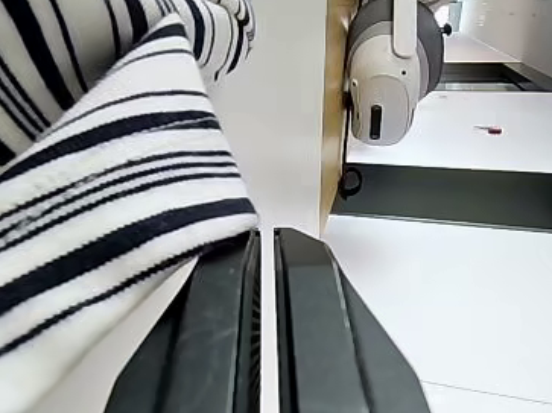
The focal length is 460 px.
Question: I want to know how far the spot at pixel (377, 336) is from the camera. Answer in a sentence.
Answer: The spot at pixel (377, 336) appears at a camera distance of 6.3 cm.

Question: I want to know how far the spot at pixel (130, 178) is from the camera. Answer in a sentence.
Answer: The spot at pixel (130, 178) appears at a camera distance of 7.7 cm.

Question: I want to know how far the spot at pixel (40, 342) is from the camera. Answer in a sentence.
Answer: The spot at pixel (40, 342) appears at a camera distance of 6.8 cm.

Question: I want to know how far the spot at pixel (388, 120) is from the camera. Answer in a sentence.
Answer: The spot at pixel (388, 120) appears at a camera distance of 53.0 cm.

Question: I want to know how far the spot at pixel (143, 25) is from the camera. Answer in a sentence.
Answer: The spot at pixel (143, 25) appears at a camera distance of 9.6 cm.

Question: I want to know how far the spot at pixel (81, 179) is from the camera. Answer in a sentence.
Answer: The spot at pixel (81, 179) appears at a camera distance of 7.5 cm.

